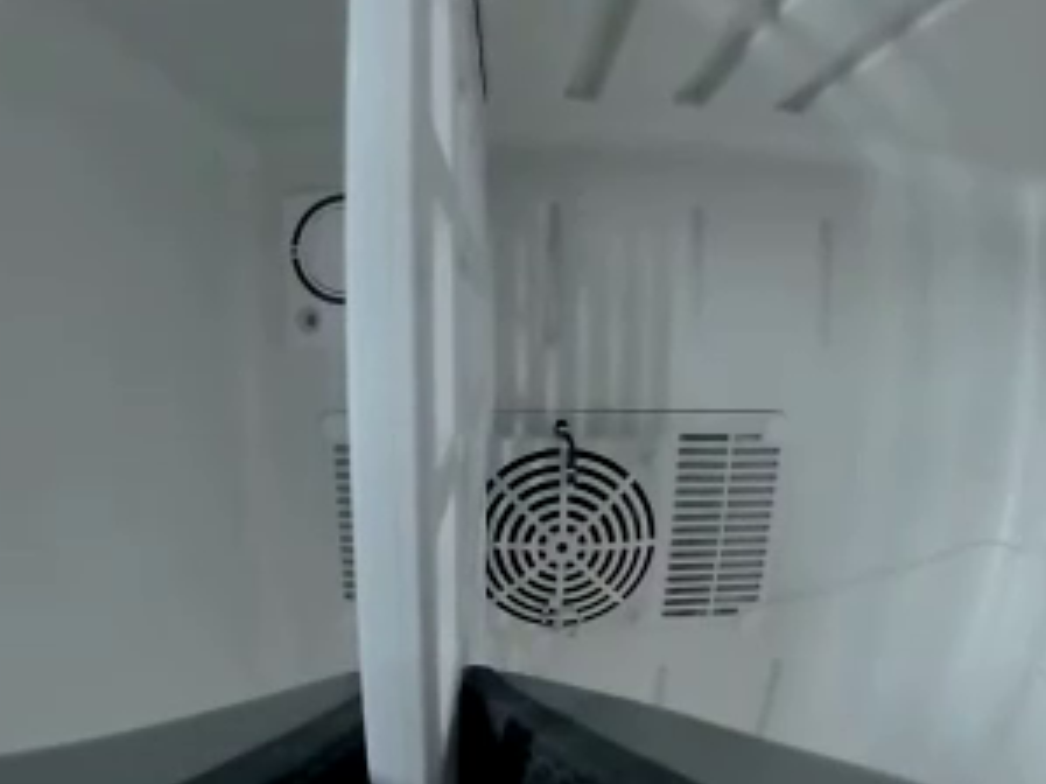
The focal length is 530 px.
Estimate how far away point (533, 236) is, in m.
0.193
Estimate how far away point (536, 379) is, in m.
0.200
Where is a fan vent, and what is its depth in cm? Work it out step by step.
Pixel: (561, 530)
Endpoints: (495, 603), (628, 470)
Span in the image = √((628 − 495)² + (603 − 470)²) = 188 px
Physical span ≈ 7.8 cm
Distance = focal length × physical span / span in the image = 530 × 7.8 / 188 = 22.0 cm
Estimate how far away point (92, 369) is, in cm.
14.7
